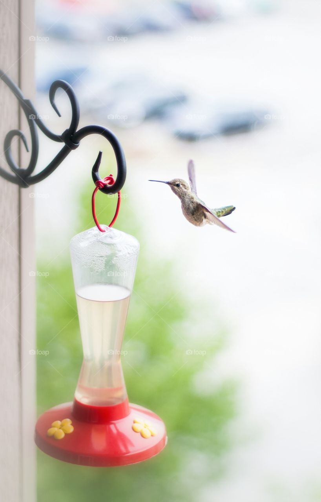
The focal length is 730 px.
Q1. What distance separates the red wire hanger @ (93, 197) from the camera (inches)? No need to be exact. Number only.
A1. 26

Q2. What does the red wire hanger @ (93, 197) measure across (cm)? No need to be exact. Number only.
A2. 3

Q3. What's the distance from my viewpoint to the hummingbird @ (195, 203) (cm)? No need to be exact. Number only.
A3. 74

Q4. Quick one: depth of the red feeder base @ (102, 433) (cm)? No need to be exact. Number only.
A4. 71

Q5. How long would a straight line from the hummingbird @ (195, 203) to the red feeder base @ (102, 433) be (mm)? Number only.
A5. 248

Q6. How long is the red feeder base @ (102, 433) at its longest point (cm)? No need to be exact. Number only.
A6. 13

